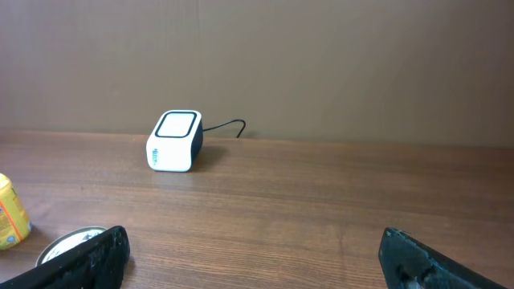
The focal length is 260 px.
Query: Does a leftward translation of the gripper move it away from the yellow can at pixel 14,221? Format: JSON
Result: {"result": false}
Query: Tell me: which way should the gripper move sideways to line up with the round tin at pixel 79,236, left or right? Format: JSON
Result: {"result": "left"}
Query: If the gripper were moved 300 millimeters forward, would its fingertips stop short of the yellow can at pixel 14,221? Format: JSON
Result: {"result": false}
